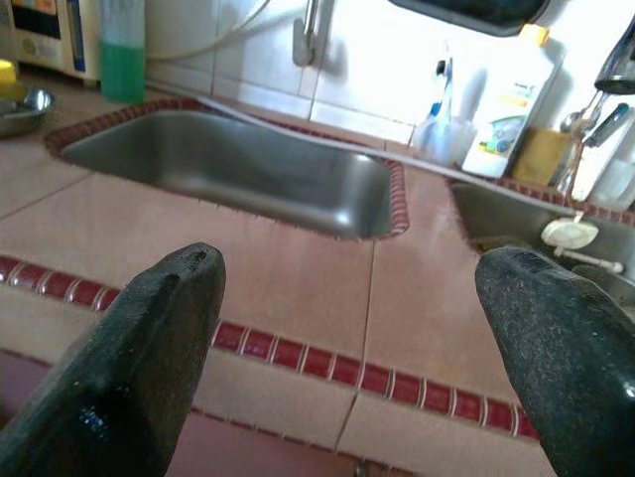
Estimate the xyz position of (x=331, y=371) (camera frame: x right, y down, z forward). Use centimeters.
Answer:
(0.9, 8.5, 24.4)

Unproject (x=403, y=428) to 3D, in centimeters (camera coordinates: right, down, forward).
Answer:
(5.4, 12.3, 24.8)

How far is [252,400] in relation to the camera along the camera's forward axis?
0.26 meters

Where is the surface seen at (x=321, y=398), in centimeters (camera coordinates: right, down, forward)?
(0.3, 10.4, 24.7)

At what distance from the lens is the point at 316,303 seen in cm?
29.0

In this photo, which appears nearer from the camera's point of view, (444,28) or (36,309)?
(36,309)

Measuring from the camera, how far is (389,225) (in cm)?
46.3

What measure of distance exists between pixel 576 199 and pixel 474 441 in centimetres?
57.4

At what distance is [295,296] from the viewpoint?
0.954 feet

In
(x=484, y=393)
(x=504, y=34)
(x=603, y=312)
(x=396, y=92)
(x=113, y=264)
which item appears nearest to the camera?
(x=603, y=312)

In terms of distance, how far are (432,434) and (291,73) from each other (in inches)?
24.68

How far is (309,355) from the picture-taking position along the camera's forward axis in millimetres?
248

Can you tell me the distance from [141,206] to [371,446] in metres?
0.27

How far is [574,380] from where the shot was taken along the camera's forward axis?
0.219 ft

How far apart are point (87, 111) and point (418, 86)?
515 millimetres

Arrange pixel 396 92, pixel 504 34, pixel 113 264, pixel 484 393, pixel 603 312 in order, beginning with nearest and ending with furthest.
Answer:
pixel 603 312, pixel 484 393, pixel 113 264, pixel 504 34, pixel 396 92

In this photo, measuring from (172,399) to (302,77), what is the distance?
70.6cm

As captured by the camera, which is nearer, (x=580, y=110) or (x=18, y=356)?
(x=18, y=356)

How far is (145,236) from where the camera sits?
0.32m

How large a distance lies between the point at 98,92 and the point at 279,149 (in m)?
0.29

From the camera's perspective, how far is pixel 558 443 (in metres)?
0.07

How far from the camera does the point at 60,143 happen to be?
44.6cm

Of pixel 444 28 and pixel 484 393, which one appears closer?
pixel 484 393
